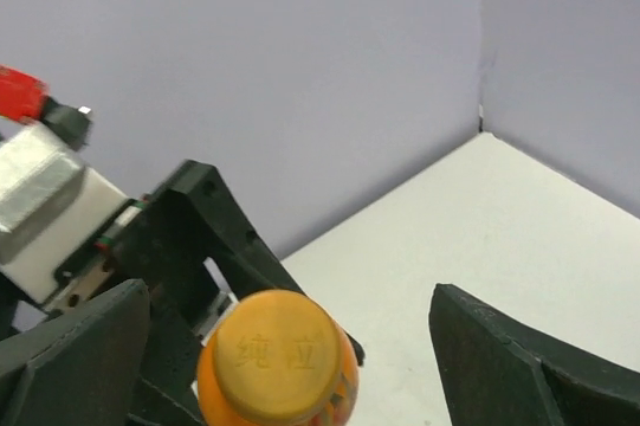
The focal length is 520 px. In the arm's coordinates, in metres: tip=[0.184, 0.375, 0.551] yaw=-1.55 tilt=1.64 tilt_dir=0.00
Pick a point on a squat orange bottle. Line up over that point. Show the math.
Squat orange bottle: pixel (278, 361)
Where the gripper would land: (298, 313)
Gap right in the picture ≈ -0.007 m
Gap up in the picture ≈ -0.013 m
Picture right, in the arm's axes = (cos(yaw), sin(yaw)) = (cos(-1.55), sin(-1.55)) = (0.021, -1.000)
Picture up, in the arm's axes = (-sin(yaw), cos(yaw)) = (1.000, 0.021)
Move = gap right * picture right + gap up * picture up = -0.007 * (0.021, -1.000) + (-0.013) * (1.000, 0.021) = (-0.013, 0.007) m
Target = tip + move = (0.184, 0.375) + (-0.013, 0.007) = (0.171, 0.382) m
Length of the move = sqrt((-0.013)^2 + 0.007^2) = 0.015 m
Lined up to begin with (within 0.02 m)? 0.015 < 0.02, so yes
